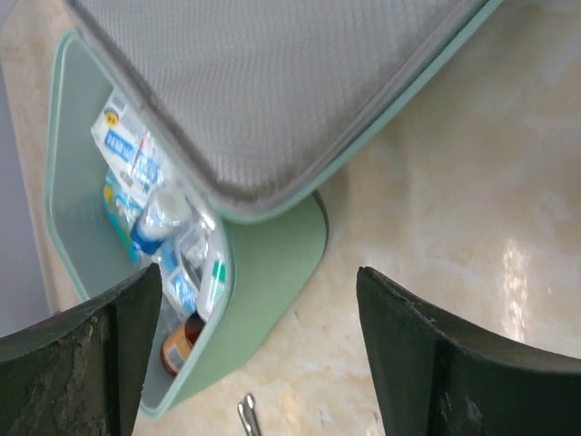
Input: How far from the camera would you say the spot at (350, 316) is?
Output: 25.7 cm
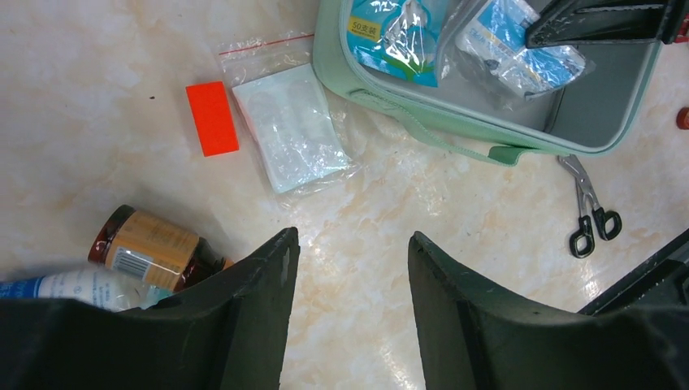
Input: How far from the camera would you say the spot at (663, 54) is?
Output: 38.5 cm
